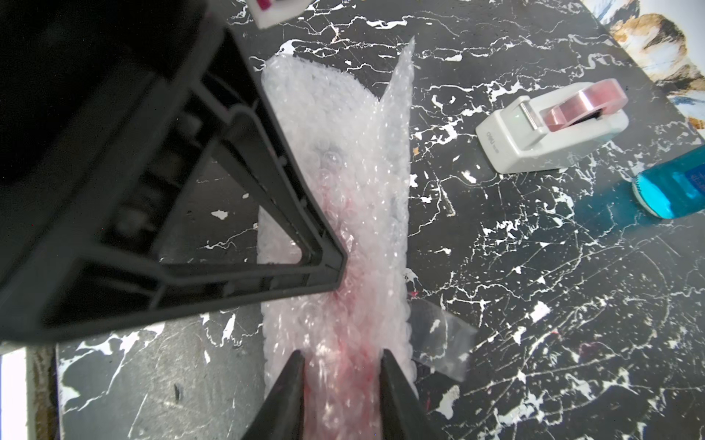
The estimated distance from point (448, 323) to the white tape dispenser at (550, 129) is 18.4 cm.
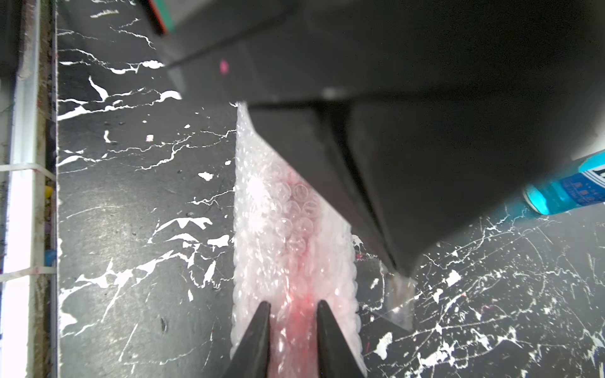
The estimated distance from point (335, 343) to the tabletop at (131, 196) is 14.6 cm.
